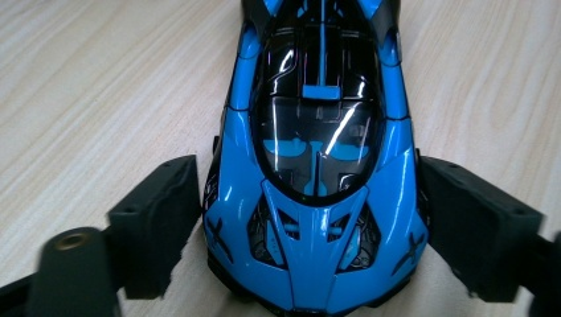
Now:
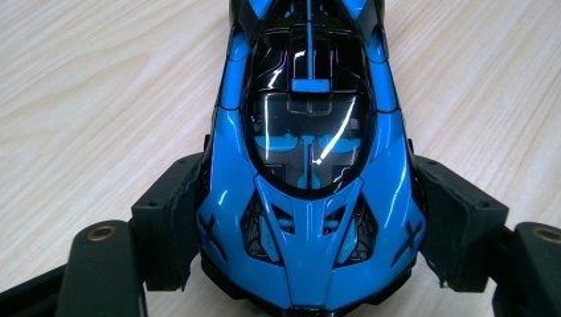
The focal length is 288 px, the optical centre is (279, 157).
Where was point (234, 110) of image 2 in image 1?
moved
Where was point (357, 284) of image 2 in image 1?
moved
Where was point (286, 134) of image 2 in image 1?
moved
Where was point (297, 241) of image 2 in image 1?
moved
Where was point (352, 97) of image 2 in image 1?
moved
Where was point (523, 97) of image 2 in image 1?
out of view
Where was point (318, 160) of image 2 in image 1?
moved
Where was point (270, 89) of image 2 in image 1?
moved
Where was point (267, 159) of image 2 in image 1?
moved
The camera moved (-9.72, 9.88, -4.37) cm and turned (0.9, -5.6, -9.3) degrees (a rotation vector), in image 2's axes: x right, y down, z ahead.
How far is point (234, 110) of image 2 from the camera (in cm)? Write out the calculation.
Same point in image 1: it moved, so can't triangulate
Depth by eye ≈ 8.4 cm
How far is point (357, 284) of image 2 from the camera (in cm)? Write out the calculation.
Same point in image 1: it moved, so can't triangulate
Depth by eye ≈ 6.9 cm
